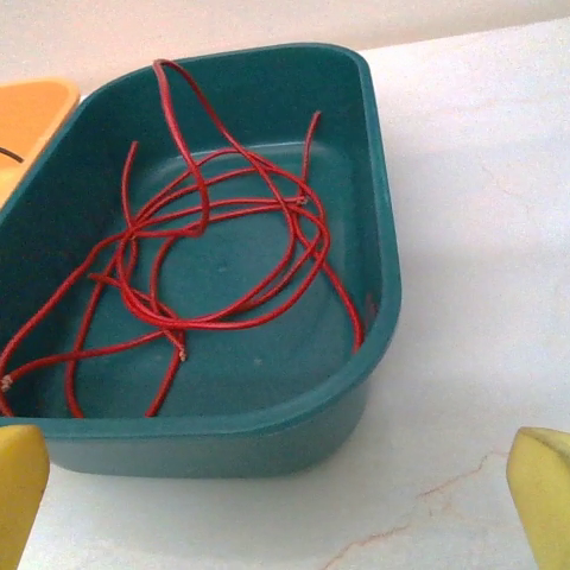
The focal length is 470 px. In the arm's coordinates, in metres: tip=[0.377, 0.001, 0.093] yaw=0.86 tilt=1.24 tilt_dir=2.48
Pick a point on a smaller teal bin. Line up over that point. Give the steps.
Smaller teal bin: pixel (264, 394)
Where the gripper would land: (314, 556)
Offset right in the picture: about -0.018 m
Offset up in the picture: about 0.059 m
Picture right, in the arm's axes = (cos(yaw), sin(yaw)) = (cos(0.86), sin(0.86)) = (0.652, 0.758)
Picture up, in the arm's axes = (-sin(yaw), cos(yaw)) = (-0.758, 0.652)
Move = offset right * picture right + offset up * picture up = -0.018 * (0.652, 0.758) + 0.059 * (-0.758, 0.652) = (-0.056, 0.025) m
Goal = tip + move = (0.377, 0.001) + (-0.056, 0.025) = (0.321, 0.026) m
Length of the move = sqrt((-0.056)^2 + 0.025^2) = 0.061 m
Lined up already (within 0.02 m)? 0.061 >= 0.02, so no
